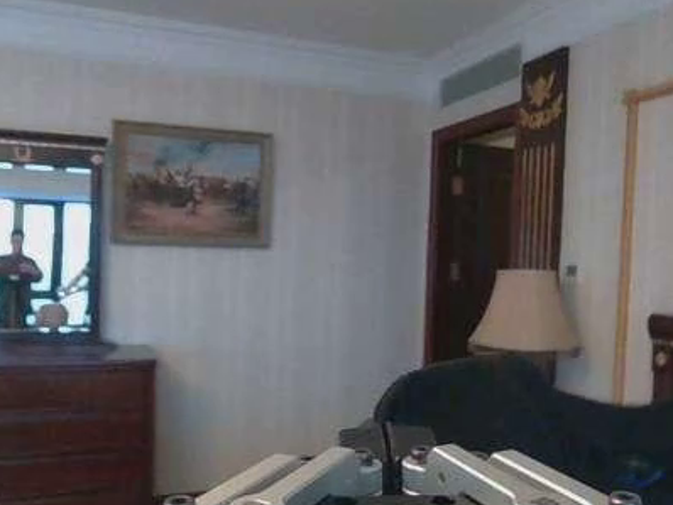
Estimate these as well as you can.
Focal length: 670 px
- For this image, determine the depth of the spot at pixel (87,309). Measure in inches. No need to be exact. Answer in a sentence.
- In camera coordinates, the spot at pixel (87,309) has a depth of 128 inches.
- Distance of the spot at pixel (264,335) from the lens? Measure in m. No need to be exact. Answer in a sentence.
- In camera coordinates, the spot at pixel (264,335) has a depth of 3.60 metres.
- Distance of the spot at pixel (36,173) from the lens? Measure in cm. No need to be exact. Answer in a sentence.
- The range from the camera to the spot at pixel (36,173) is 317 centimetres.
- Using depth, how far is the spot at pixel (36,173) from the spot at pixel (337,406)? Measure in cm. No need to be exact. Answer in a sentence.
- Taking depth into account, the spot at pixel (36,173) and the spot at pixel (337,406) are 197 centimetres apart.
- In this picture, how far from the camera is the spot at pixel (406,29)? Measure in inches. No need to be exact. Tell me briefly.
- The depth of the spot at pixel (406,29) is 134 inches.
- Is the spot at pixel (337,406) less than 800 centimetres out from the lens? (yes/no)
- Yes
